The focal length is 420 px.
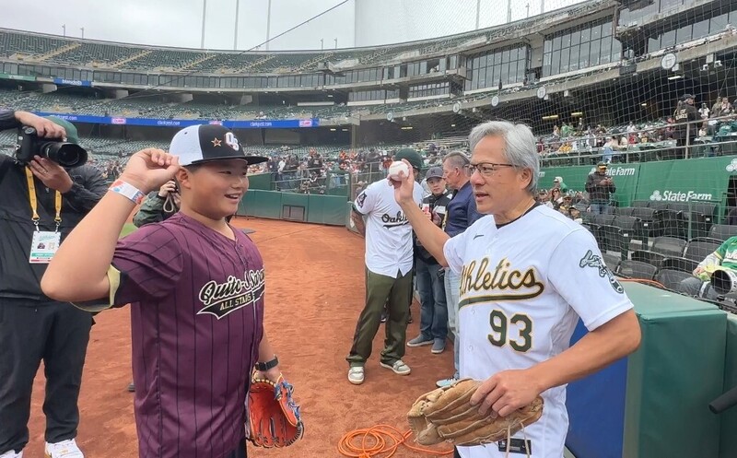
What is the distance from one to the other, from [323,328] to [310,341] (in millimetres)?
502

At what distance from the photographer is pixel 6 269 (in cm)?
230

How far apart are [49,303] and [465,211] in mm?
3202

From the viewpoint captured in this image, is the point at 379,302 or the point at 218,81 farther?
the point at 218,81

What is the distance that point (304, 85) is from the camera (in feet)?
160

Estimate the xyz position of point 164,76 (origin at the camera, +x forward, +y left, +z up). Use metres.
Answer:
(49.59, 24.17, 18.00)

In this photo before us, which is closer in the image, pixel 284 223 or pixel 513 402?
pixel 513 402

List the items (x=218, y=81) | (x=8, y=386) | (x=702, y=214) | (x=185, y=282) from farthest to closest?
(x=218, y=81) > (x=702, y=214) > (x=8, y=386) > (x=185, y=282)

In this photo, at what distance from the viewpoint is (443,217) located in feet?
15.6

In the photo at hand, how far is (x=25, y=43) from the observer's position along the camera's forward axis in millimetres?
47500

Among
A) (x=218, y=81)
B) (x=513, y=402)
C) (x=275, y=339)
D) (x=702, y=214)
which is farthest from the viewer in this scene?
(x=218, y=81)

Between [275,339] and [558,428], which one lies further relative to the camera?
[275,339]

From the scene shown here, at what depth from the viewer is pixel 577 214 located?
24.6 ft

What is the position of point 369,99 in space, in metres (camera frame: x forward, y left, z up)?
(45.06, -0.15, 13.88)

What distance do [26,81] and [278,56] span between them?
27.3 m

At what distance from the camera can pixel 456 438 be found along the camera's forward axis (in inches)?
52.4

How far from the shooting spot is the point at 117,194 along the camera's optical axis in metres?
1.24

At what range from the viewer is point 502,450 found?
1.44 metres

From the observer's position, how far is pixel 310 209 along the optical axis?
17.6 m

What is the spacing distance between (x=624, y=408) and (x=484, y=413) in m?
1.21

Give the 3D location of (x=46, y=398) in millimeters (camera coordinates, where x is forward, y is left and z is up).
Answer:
(2562, 1970, -1037)

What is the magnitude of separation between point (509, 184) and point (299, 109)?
5000 cm

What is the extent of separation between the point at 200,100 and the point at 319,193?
40.9 metres
